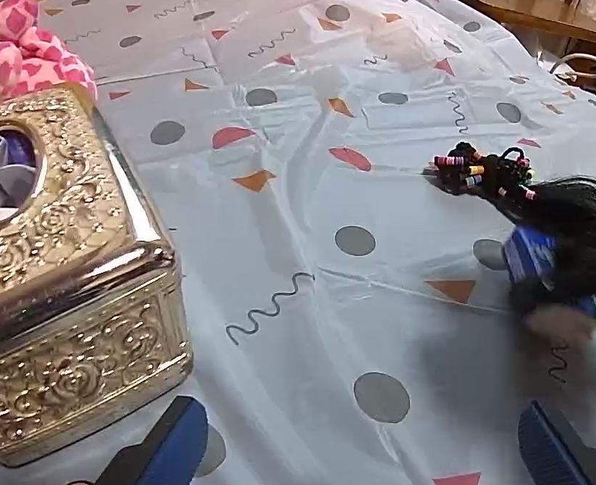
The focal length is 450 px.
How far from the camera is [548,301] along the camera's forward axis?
220 mm

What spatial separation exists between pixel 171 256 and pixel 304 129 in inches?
9.82

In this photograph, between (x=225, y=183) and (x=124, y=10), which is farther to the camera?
(x=124, y=10)

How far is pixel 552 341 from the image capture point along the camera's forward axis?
0.243m

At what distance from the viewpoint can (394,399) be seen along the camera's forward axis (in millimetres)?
215

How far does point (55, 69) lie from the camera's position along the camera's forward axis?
0.912 feet

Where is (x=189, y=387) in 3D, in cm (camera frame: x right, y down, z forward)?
(-5.6, 7.1, 21.2)

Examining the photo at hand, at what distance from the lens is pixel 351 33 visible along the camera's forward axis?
0.495 meters

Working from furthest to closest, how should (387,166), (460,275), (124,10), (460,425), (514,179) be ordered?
1. (124,10)
2. (387,166)
3. (514,179)
4. (460,275)
5. (460,425)

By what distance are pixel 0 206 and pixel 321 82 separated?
348 millimetres

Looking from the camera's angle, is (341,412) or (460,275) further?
(460,275)

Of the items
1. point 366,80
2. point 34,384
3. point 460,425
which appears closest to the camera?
point 34,384

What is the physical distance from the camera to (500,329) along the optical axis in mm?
249

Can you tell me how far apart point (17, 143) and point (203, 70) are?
0.306 m

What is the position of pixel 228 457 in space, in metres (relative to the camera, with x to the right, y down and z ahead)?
(-0.035, 0.097, 0.187)

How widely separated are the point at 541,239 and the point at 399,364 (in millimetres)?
124

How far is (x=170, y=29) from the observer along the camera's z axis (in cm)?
53.2

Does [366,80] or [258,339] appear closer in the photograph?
[258,339]

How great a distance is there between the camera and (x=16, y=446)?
0.505 feet

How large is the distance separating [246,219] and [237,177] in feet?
0.147

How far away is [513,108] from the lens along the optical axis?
0.447 m

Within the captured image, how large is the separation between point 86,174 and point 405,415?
0.186 meters

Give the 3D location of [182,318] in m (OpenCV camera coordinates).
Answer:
(-0.049, 0.031, 0.181)
